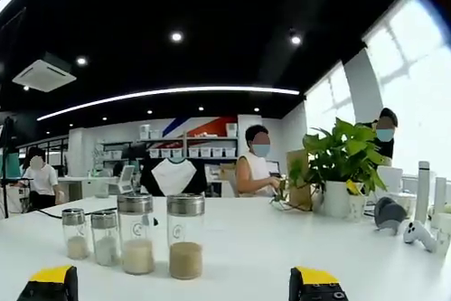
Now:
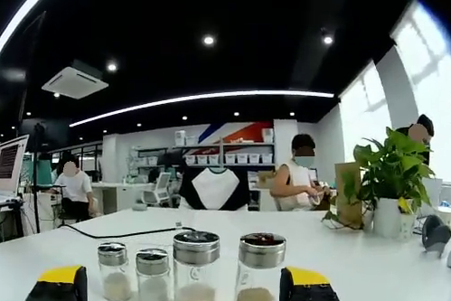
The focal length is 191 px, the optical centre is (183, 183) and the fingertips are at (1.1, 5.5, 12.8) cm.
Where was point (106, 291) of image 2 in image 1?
[68, 250]
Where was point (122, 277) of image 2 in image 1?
[81, 239]
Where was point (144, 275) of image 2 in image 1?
[97, 230]
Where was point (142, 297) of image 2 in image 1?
[96, 252]
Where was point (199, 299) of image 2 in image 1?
[138, 246]
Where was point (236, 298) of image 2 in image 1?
[169, 249]
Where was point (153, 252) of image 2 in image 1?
[104, 211]
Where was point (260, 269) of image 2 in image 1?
[183, 218]
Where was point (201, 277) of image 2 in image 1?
[142, 234]
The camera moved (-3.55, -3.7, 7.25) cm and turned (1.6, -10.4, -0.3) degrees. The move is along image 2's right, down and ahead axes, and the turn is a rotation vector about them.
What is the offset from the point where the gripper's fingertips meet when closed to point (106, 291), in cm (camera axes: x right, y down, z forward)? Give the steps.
Match in image 1: (68, 250)
Lens distortion: too large to triangulate
Depth by eye ≈ 24.2 cm
Right of the camera ≈ -11.9 cm
Down from the camera ≈ 16.5 cm
From the fingertips = (right, down, depth) - fingertips = (-11.9, 16.5, 24.2) - (1.1, 5.5, 12.8) = (-13.0, 11.0, 11.4) cm
Would the fingertips close on that exact spot? no
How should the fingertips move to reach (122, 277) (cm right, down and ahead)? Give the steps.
Match in image 1: (81, 239)
Lens distortion: too large to triangulate
Depth by eye ≈ 24.5 cm
Right of the camera ≈ -9.0 cm
Down from the camera ≈ 13.8 cm
From the fingertips = (right, down, depth) - fingertips = (-9.0, 13.8, 24.5) - (1.1, 5.5, 12.8) = (-10.1, 8.3, 11.7) cm
Would the fingertips close on that exact spot? no
